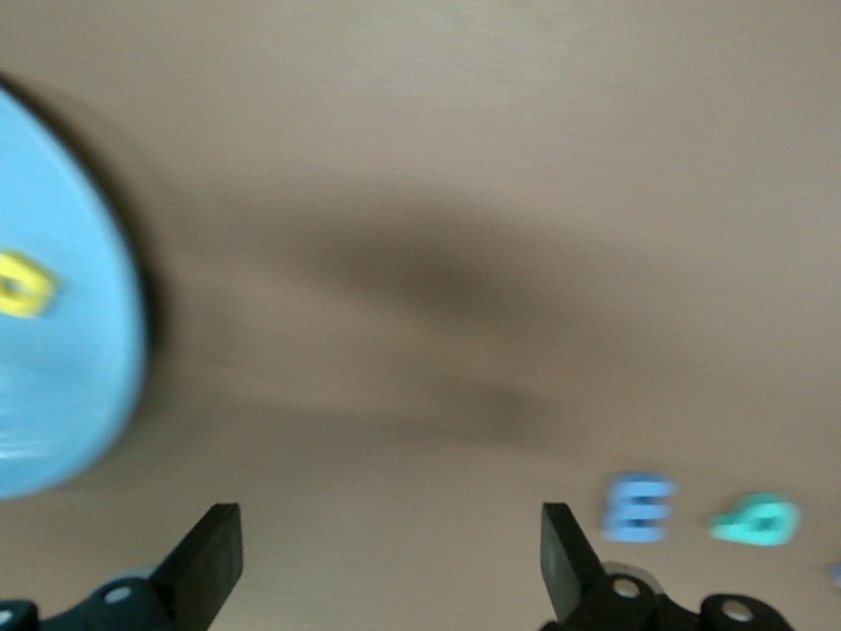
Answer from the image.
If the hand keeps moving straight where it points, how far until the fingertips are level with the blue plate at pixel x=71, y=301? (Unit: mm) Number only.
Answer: 58
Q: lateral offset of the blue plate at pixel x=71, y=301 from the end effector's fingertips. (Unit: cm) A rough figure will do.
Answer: 14 to the left
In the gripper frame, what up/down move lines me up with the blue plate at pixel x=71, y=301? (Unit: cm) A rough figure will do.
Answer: 7 up
